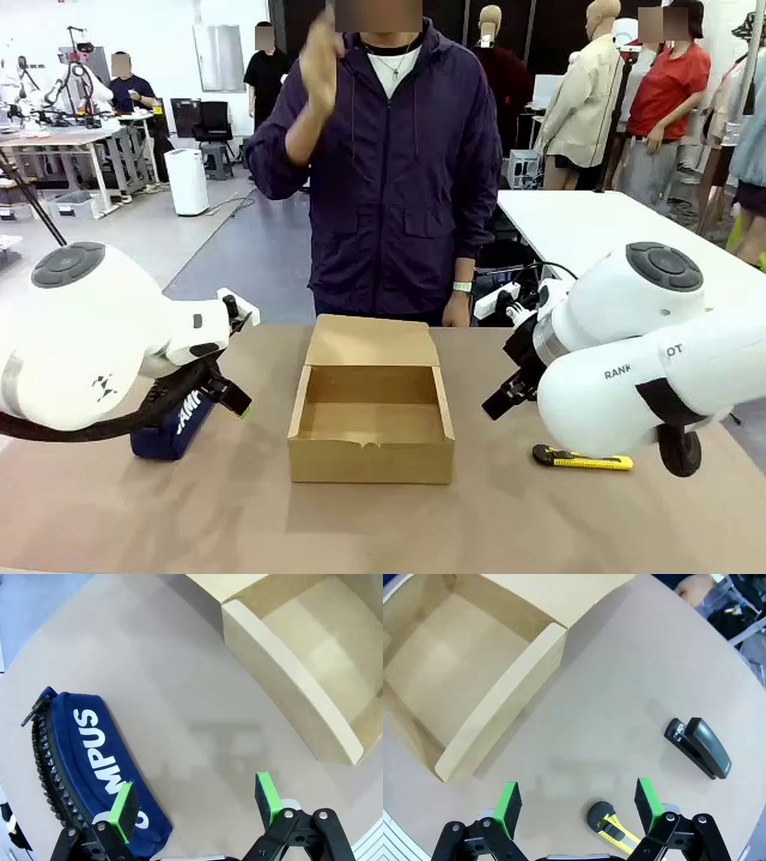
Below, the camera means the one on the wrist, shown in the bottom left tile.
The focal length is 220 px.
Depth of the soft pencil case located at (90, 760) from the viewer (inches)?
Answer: 7.8 inches
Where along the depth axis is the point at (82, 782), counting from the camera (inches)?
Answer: 6.7 inches
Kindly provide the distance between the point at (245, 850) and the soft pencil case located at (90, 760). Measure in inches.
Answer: 8.2 inches
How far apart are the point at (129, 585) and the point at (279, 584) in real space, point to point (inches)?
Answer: 9.2 inches
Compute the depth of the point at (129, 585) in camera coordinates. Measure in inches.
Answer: 11.6 inches
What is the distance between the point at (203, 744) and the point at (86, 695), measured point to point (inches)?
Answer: 6.1 inches
